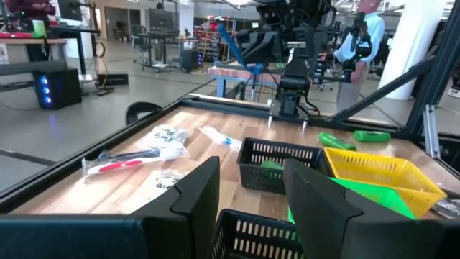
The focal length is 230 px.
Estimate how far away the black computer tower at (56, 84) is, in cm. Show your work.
Physical span ~ 43.9 cm
Endpoints: (55, 71), (60, 108)
Span in pixels = sqrt((60 - 55)**2 + (108 - 71)**2) = 37 px
Distance from the camera = focal length * physical span / span in pixels = 230 * 43.9 / 37 = 272.9 cm
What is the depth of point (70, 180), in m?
0.373
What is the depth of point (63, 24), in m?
3.156
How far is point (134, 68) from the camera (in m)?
4.529
